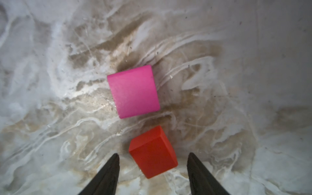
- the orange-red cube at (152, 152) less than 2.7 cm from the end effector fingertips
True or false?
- True
